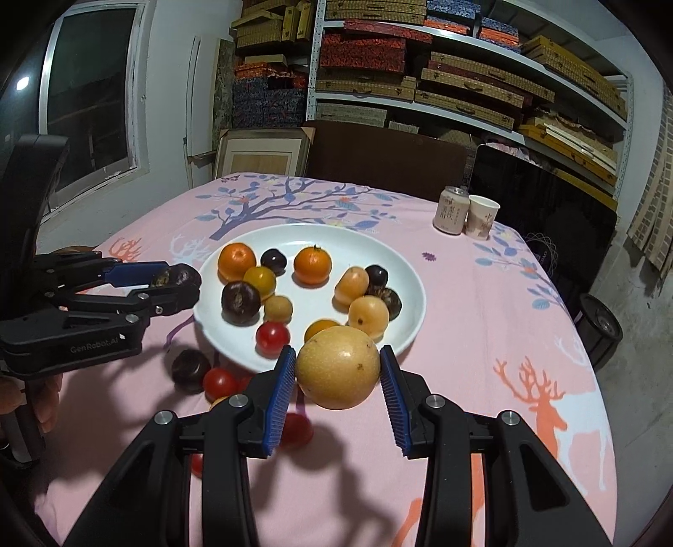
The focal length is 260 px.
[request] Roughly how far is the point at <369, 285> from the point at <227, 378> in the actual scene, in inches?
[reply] Estimated: 6.8 inches.
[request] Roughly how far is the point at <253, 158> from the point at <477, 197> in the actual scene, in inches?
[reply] Estimated: 52.0 inches.
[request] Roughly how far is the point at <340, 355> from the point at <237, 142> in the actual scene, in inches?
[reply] Estimated: 65.6 inches.
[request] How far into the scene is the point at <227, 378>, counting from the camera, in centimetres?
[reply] It's roughly 18.6 centimetres from the lens.
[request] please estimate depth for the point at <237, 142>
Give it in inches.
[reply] 52.7 inches from the camera.
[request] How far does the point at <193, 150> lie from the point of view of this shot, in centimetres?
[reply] I'd estimate 127.1 centimetres.
